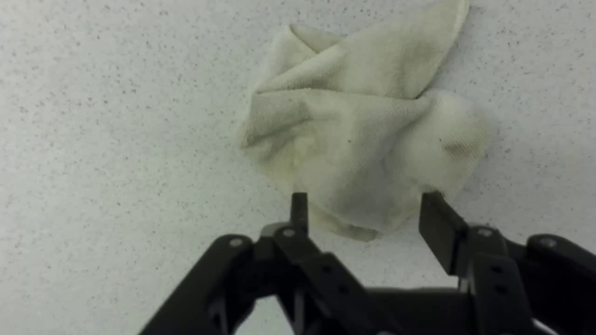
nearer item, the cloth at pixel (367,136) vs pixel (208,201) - The cloth at pixel (367,136).
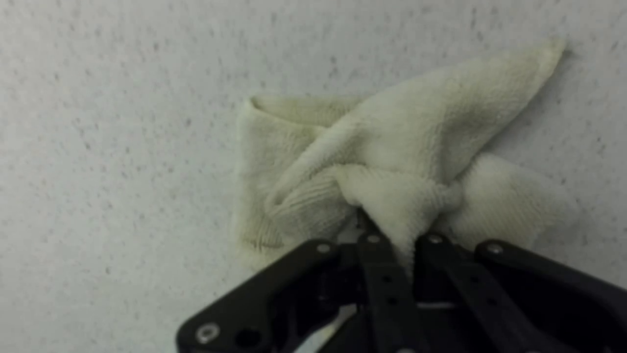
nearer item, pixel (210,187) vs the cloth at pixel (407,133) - The cloth at pixel (407,133).
